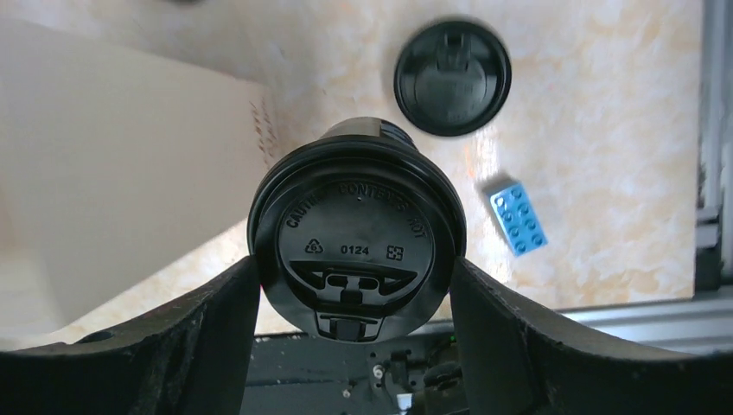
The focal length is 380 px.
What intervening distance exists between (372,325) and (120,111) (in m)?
0.15

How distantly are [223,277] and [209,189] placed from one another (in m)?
0.15

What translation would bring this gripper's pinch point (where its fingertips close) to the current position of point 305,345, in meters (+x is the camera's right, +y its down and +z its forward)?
(-0.069, 0.140, 0.292)

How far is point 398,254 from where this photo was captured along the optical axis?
0.14 metres

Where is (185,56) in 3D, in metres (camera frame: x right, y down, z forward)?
(-0.186, -0.157, 0.380)

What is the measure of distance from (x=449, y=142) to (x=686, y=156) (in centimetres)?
22.2

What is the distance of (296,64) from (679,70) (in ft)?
1.17

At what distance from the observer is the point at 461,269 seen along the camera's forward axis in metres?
0.13

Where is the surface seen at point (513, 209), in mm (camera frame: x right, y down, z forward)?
(134, 0, 341)

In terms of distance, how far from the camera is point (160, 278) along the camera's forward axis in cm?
44.5

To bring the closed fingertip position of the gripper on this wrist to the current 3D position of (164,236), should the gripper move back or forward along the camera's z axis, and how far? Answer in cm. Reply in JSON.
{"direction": "forward", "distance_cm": 5.0}

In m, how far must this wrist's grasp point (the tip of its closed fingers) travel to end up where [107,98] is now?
0.14

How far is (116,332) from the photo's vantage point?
7.5cm

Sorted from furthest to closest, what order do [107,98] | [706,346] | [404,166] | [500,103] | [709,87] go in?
[706,346]
[709,87]
[500,103]
[107,98]
[404,166]

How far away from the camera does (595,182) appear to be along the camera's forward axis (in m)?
0.36

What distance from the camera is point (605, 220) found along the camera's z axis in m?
0.37

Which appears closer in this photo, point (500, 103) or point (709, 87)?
point (500, 103)

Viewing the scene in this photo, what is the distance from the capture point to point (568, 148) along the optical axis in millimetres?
359

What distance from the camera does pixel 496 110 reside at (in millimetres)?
302

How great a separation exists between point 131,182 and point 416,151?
0.14m

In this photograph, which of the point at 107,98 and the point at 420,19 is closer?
the point at 107,98

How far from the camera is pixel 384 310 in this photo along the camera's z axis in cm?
14.7

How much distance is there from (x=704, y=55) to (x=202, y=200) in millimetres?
437

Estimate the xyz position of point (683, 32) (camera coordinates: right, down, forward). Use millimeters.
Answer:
(279, -157, 327)

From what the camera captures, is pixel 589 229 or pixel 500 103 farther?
pixel 589 229

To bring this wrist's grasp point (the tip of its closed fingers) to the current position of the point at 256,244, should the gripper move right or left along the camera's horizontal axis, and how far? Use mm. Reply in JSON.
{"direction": "left", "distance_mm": 37}

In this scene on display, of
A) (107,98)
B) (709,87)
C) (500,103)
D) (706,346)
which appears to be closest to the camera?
(107,98)
